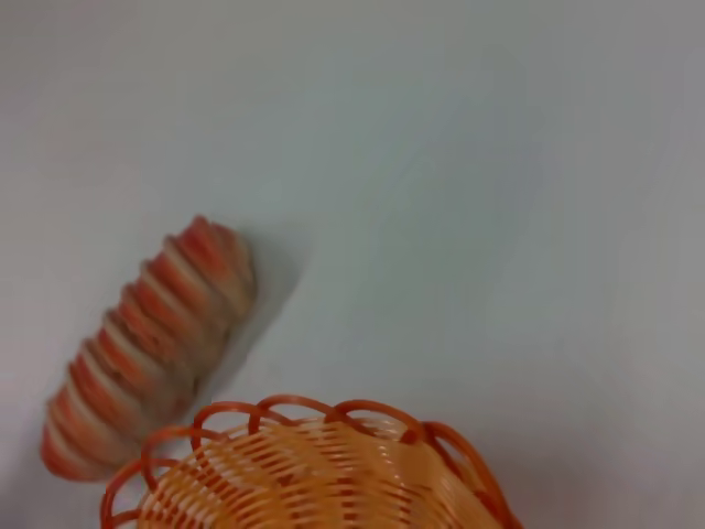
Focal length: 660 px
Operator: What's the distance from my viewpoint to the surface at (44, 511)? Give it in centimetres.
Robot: About 36.5 cm.
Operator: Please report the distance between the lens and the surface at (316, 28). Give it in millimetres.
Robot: About 406 mm.
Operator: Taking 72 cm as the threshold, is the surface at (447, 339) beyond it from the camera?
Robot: No.
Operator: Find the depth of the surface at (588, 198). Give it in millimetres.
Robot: About 284 mm.
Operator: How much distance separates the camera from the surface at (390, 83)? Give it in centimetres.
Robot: About 36.1 cm.
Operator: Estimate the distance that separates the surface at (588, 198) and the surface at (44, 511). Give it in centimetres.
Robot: About 32.3 cm.
